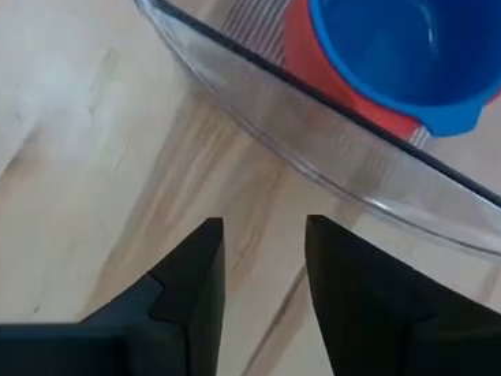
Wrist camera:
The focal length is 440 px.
To centre the blue cup at column 418, row 10 in a zoomed-in view, which direction should the view window pan, right or left?
right

If the camera pans steadily, which direction, right or left, keeps the blue cup at column 418, row 10 in view the longest?
right

